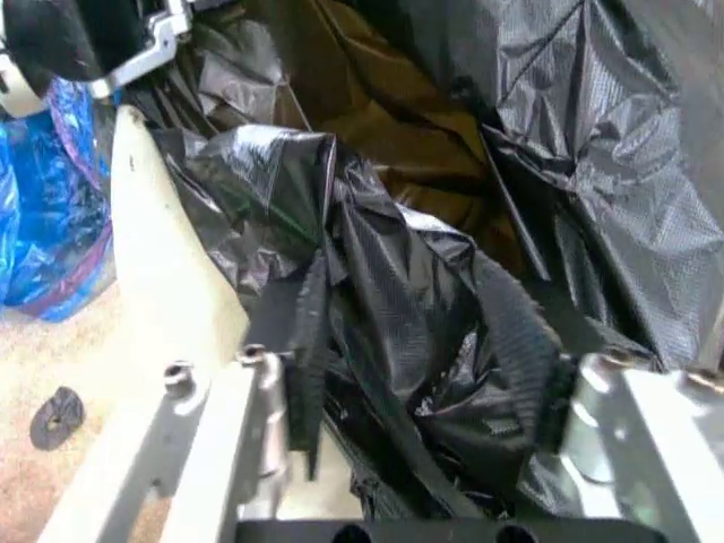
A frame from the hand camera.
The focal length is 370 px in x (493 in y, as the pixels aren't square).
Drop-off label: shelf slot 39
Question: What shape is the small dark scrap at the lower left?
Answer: Roughly round, with uneven edges

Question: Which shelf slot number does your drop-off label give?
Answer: Slot 39

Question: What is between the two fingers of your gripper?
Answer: Part of a black plastic bag is between the gripper fingers.

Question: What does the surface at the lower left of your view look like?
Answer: A beige or tan, speckled floor-like surface

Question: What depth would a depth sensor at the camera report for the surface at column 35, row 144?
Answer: approx. 55.9 cm

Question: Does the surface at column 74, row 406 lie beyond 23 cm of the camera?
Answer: yes

